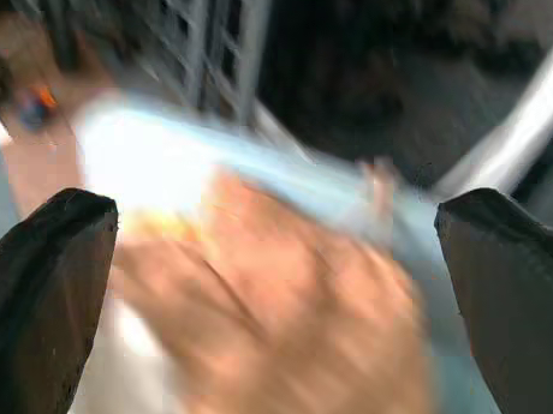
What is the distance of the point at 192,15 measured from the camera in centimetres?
113.3

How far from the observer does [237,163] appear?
0.35 m

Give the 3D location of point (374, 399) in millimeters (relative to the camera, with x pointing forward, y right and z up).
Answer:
(248, 47, -93)

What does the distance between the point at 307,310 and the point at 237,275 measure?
56 mm

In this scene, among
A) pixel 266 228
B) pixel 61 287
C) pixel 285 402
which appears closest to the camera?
pixel 61 287

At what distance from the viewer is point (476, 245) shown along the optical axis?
0.09m

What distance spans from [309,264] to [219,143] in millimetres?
118

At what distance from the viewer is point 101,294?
0.09 m

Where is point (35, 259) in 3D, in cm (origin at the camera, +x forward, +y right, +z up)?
(6.7, -3.4, -0.7)

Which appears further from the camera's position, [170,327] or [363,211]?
[363,211]

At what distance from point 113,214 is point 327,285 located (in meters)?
0.22

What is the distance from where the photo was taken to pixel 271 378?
236mm

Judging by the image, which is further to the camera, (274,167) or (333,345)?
(274,167)

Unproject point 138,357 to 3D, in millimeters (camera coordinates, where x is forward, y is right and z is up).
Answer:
(226, -64, -69)

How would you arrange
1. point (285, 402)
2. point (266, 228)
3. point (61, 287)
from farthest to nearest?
point (266, 228)
point (285, 402)
point (61, 287)

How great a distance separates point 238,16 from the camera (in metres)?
1.08

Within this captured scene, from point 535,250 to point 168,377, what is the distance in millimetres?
188

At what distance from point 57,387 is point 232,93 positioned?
3.885 ft

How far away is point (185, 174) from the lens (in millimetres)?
357

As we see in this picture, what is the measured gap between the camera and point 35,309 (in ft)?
0.20

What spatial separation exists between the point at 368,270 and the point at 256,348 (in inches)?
3.60

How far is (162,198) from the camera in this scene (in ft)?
1.21

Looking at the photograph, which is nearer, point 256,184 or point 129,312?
point 129,312
